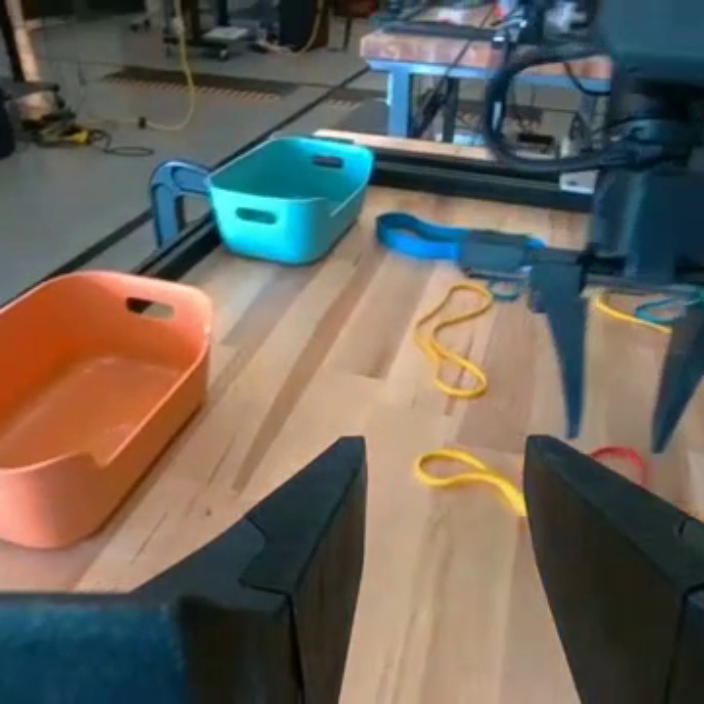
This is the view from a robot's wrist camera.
Between the orange basket @ (x=20, y=431) and the teal-green basket @ (x=284, y=227), the closer to the fingers is the orange basket.
